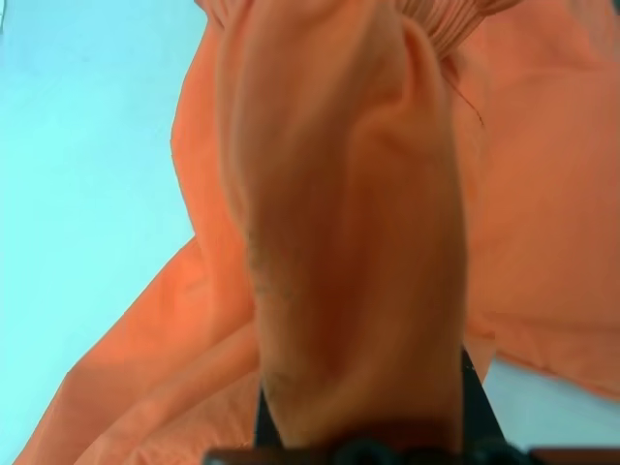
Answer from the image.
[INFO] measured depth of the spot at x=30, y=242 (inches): 10
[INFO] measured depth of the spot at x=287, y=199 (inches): 3
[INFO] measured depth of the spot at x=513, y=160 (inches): 6
